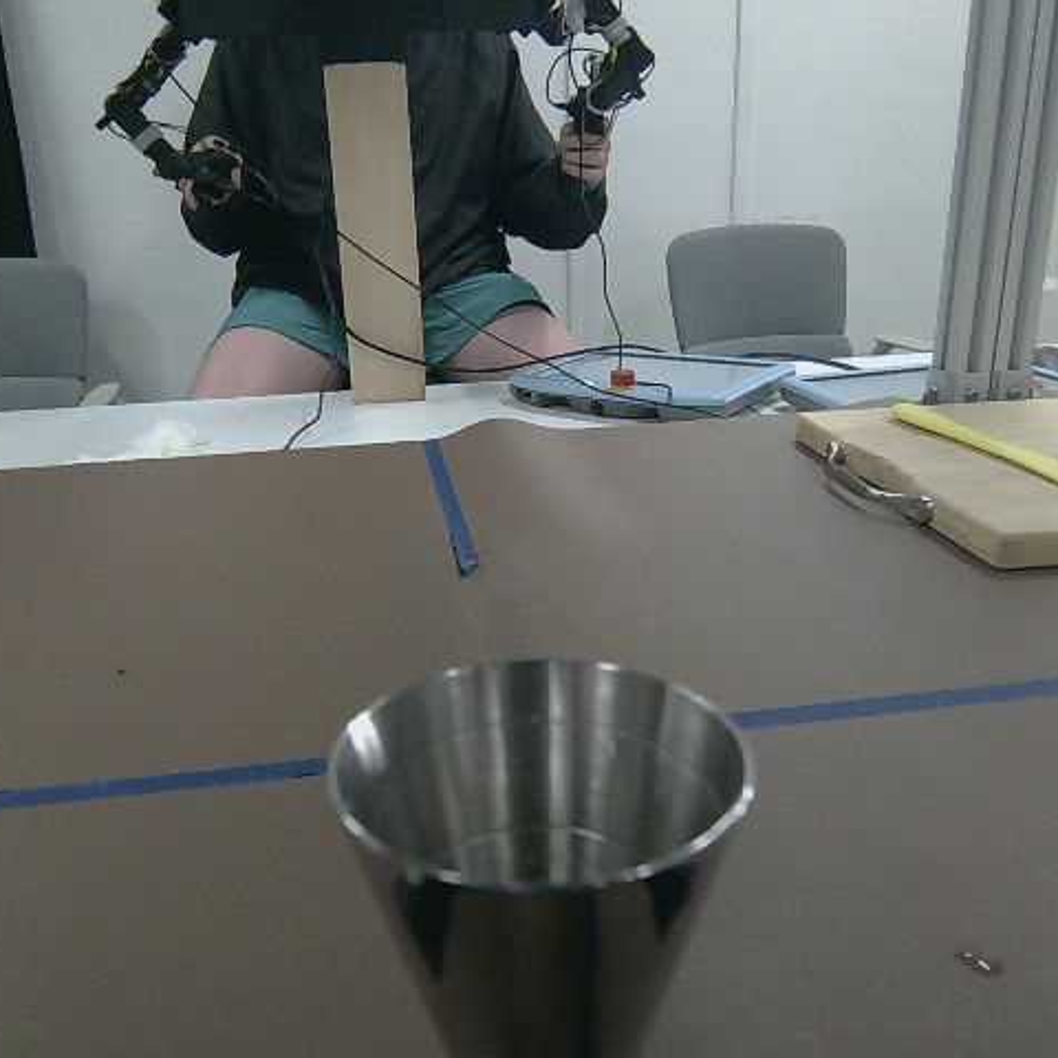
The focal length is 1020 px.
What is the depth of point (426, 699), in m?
0.135
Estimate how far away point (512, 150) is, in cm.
164.5
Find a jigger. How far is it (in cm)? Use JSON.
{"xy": [536, 810], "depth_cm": 13.9}
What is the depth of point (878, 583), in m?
0.452
